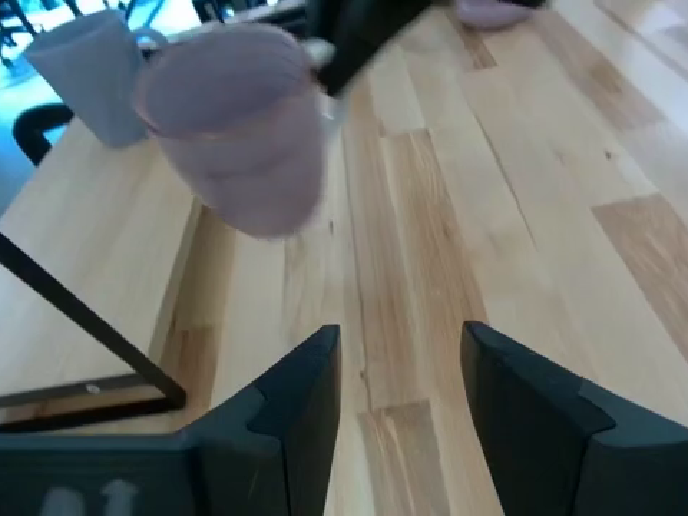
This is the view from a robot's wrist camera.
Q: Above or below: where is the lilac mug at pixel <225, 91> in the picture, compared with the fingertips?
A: In the picture, the lilac mug at pixel <225, 91> is above the fingertips.
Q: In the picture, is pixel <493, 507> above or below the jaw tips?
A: In the picture, pixel <493, 507> is below the jaw tips.
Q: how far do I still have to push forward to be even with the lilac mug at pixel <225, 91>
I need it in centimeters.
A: Close to 16.3 cm.
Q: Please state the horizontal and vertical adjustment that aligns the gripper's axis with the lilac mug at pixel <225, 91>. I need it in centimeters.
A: You'd move 7.9 cm to the left and 5.7 cm up.
